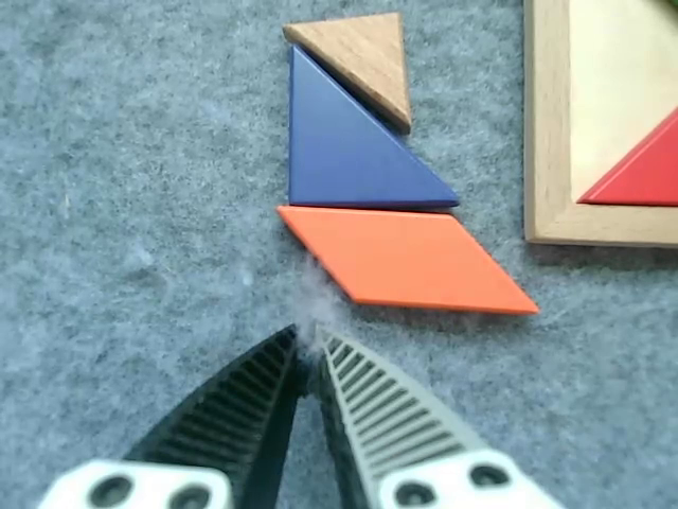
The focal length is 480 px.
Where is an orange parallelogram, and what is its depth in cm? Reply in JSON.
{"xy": [408, 260], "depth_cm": 12.5}
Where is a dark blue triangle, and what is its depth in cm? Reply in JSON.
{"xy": [344, 148], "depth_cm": 13.1}
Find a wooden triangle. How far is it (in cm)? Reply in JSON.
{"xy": [360, 53], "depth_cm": 13.3}
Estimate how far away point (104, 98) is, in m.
0.145
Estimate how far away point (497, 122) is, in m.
0.138
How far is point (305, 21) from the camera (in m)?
0.145
